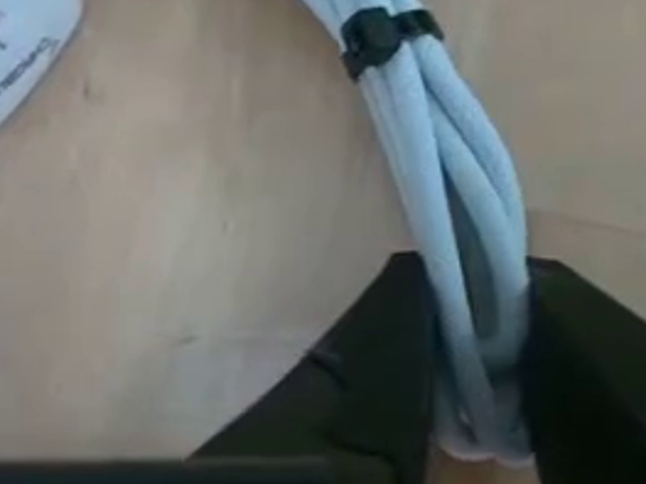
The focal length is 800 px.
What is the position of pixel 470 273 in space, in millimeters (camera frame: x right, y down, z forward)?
(18, 4, 97)

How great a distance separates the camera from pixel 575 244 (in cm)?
10.4

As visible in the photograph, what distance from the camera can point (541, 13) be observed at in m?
0.110

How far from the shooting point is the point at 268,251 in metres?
0.107

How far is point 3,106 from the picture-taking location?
0.111 metres

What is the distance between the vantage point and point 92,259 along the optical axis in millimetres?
109

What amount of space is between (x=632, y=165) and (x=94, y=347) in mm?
75

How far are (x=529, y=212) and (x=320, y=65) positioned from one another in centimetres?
3.6

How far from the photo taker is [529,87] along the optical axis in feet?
0.356

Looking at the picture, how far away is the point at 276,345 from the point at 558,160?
1.77 inches

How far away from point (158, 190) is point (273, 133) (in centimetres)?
1.7

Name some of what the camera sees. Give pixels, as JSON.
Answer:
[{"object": "white bundled cable", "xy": [406, 94]}]

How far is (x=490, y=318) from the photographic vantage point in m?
0.096

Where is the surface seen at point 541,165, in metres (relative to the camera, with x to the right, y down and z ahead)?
(0.030, -0.010, 0.107)

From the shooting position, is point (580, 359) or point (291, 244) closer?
point (580, 359)

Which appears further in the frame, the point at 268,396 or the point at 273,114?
the point at 273,114

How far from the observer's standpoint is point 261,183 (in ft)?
0.358
